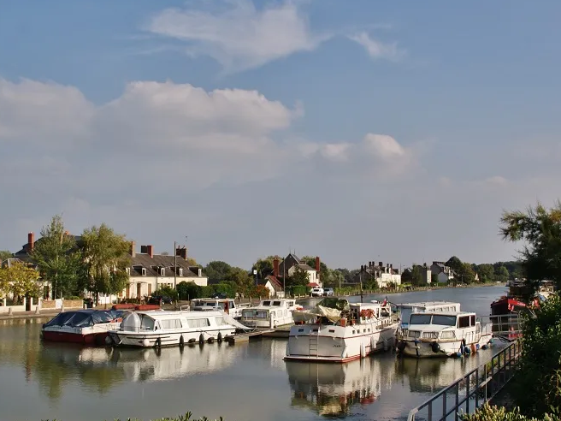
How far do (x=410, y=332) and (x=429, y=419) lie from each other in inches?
897

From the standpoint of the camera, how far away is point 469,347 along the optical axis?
124ft

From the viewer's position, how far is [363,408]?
2390cm

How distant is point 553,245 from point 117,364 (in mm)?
24463

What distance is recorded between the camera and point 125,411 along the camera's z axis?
74.2 ft

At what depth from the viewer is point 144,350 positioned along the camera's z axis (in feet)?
128

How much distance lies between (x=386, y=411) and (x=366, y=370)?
9.39 m

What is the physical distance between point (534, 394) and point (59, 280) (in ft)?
198

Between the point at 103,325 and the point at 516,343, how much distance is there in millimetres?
24860

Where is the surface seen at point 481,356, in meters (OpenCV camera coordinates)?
(10.47, 7.63, 37.99)

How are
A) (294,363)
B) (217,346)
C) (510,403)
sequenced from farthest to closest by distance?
(217,346)
(294,363)
(510,403)

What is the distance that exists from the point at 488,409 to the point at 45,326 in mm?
35192

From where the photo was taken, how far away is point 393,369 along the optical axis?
3349cm

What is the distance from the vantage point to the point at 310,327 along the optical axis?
3560 centimetres

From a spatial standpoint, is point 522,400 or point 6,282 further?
point 6,282

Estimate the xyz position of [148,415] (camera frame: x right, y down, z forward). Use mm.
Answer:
(-4085, 6330, 21991)

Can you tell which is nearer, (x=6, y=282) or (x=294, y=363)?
(x=294, y=363)

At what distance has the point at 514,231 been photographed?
4374 cm

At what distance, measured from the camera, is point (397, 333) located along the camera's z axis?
37571mm

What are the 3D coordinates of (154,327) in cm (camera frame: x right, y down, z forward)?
(-710, 657, 4008)

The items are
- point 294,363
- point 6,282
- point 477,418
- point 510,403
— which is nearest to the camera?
point 477,418

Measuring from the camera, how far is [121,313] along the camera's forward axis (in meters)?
46.4

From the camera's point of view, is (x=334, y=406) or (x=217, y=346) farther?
(x=217, y=346)
